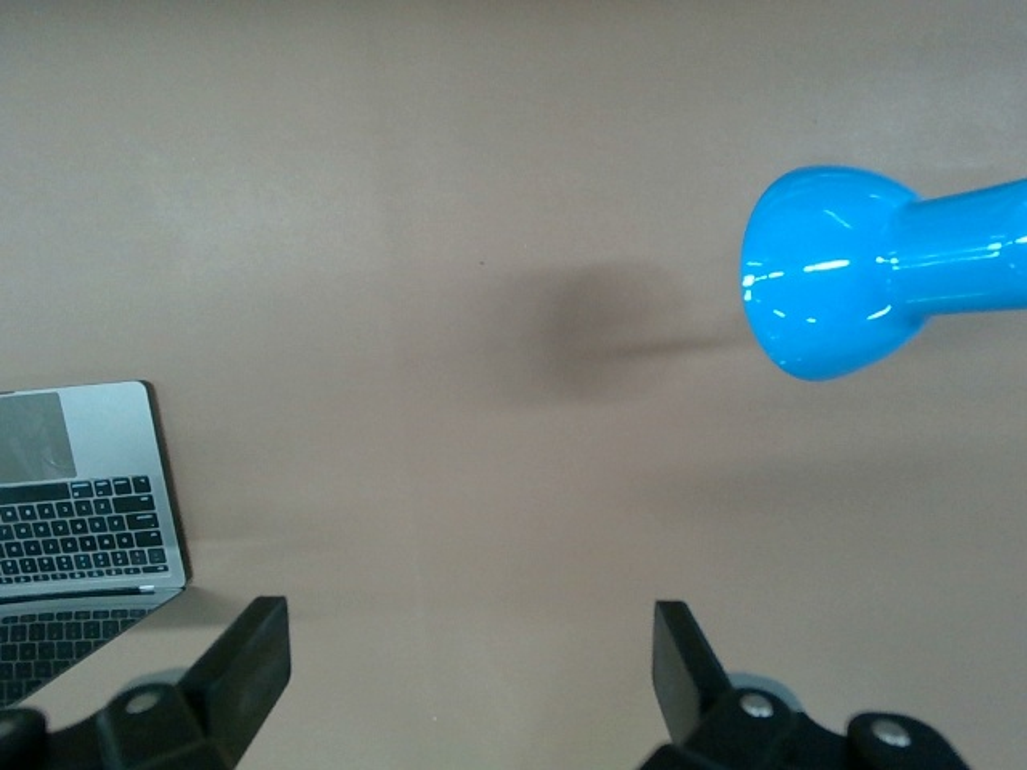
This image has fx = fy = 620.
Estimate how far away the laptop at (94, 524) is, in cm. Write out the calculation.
True span ~ 23.6 cm
Edge pixels: (94, 385), (94, 650)
Apparent span = 650 - 385 = 265 px
Depth = focal length * true span / apparent span = 620 * 23.6 / 265 = 55.2 cm
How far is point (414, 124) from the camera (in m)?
0.54
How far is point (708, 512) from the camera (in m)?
0.59
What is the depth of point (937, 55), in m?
0.51
